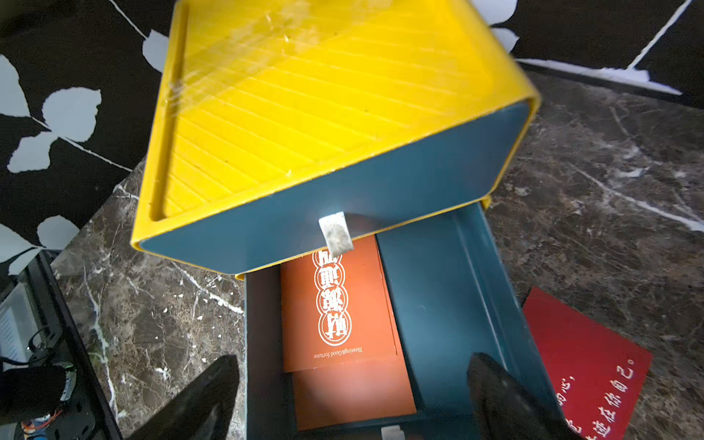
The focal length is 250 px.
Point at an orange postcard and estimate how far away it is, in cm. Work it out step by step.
Position in the image: (336, 306)
Endpoints: (282, 311), (387, 295)
Size in the image = √((387 − 282)² + (311 − 295)²) = 106 px
Real size ≈ 10.1 cm
Distance = focal length × real size ÷ size in the image = 250 × 10.1 ÷ 106 = 23.8 cm
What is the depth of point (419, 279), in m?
0.22
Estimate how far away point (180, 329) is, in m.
0.36
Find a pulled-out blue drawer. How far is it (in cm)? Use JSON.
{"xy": [458, 314], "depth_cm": 20.1}
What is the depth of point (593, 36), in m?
0.30
